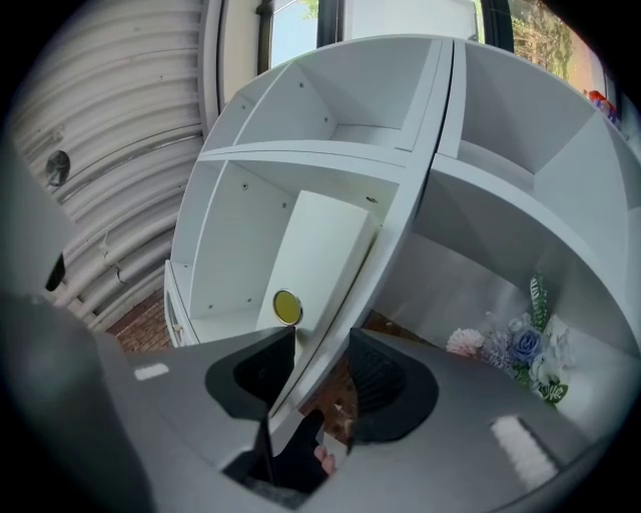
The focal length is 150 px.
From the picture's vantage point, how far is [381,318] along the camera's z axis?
2.522ft

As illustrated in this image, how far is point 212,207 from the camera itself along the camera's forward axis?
9.82 inches

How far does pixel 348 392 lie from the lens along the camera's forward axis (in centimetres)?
50.8

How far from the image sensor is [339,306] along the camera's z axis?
110 millimetres

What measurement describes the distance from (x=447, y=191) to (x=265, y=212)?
359 millimetres

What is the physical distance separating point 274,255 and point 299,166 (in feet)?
1.13

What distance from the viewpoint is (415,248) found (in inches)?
21.17

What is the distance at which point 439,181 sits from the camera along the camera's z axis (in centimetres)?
9.1

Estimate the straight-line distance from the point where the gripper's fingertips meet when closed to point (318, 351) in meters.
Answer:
0.04

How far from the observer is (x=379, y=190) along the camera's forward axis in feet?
0.41

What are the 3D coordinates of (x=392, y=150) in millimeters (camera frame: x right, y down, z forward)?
(54, -80, 97)

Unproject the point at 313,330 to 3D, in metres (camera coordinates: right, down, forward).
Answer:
(-0.006, 0.055, 0.103)

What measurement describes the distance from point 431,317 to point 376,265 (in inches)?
28.44

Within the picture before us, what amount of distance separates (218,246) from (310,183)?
244 mm

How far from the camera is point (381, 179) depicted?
10.4cm

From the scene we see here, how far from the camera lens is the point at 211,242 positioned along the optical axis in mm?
276

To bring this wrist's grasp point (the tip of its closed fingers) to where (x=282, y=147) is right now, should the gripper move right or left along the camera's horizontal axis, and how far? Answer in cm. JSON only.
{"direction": "left", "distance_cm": 4.1}

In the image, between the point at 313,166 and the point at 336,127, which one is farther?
the point at 336,127

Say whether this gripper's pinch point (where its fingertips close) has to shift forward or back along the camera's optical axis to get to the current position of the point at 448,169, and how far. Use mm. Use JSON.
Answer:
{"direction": "back", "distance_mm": 29}

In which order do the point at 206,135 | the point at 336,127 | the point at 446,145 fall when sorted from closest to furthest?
the point at 446,145
the point at 336,127
the point at 206,135

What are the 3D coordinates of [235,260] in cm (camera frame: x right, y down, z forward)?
(-21.4, 1.3, 34.2)

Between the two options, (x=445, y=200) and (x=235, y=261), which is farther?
(x=235, y=261)

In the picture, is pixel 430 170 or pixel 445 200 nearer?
pixel 430 170

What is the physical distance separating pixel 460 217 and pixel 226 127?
66.2cm

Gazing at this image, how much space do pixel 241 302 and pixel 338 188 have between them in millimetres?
418

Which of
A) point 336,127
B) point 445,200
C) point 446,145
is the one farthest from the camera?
point 336,127

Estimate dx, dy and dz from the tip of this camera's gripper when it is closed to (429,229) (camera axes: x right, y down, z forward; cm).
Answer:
(17.5, -9.2, 10.2)
